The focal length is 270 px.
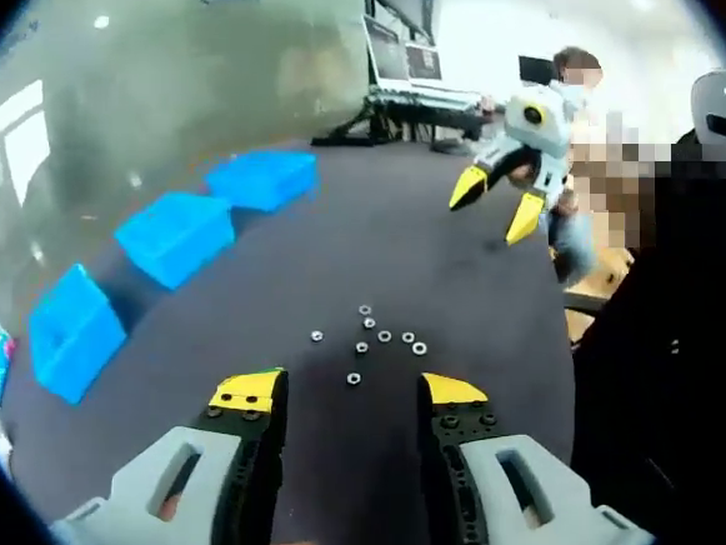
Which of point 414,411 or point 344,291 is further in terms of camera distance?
point 344,291

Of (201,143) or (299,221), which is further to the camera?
(201,143)

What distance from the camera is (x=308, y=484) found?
0.361 ft

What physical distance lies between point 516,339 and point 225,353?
0.745 ft

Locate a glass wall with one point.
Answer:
[136,86]

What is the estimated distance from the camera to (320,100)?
852 millimetres

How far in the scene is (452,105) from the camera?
1.820ft

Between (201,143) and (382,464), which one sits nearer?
(382,464)

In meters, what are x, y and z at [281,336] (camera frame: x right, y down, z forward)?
(-0.062, 0.049, 0.192)

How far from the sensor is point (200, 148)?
50.1 cm

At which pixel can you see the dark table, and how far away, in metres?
(324, 261), 0.262 metres

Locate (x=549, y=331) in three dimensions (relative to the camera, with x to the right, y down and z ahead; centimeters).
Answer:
(15.8, 5.2, 18.1)

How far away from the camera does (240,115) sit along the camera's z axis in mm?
573

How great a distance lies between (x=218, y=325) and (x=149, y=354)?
76mm

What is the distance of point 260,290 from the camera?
0.233m

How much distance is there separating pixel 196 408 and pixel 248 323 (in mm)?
84

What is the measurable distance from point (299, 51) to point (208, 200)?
2.438 ft

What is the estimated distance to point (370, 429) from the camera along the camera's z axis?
13.8cm

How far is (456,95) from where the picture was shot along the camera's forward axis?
55.7 centimetres
